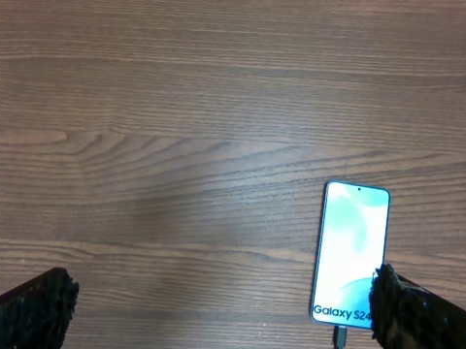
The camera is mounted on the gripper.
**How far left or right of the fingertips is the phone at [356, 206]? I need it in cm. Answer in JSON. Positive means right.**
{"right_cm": 14.8}

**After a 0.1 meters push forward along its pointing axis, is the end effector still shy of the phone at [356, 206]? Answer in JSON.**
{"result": true}

